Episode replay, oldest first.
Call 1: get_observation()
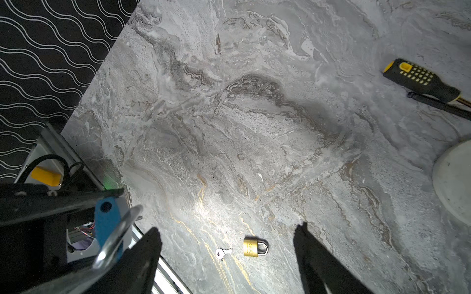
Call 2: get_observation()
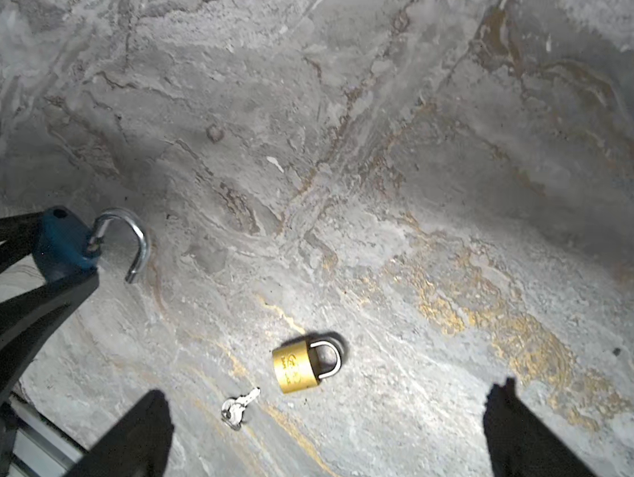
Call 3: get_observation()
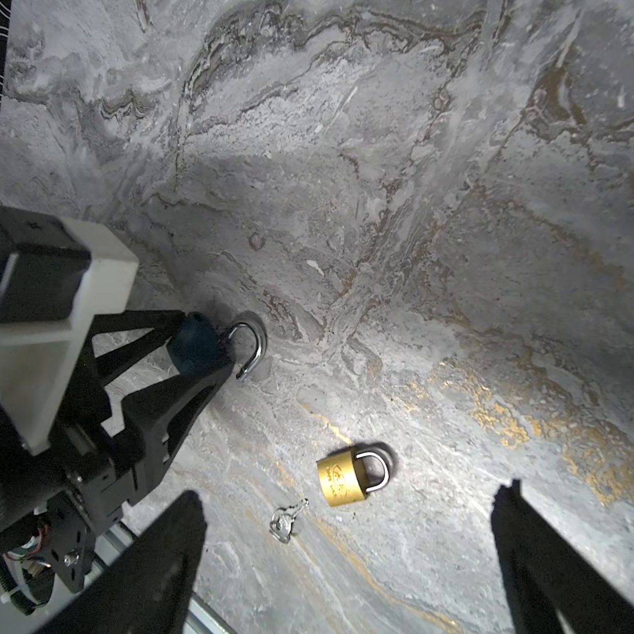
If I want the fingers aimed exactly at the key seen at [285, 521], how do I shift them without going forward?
3.8 centimetres left, then 12.6 centimetres down
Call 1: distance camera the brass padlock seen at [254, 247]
28.0 centimetres
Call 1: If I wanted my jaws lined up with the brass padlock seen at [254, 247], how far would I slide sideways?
4.9 centimetres right
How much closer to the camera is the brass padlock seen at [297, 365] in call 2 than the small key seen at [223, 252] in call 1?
8.1 centimetres
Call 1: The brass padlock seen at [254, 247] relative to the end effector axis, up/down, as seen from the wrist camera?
18.7 centimetres down
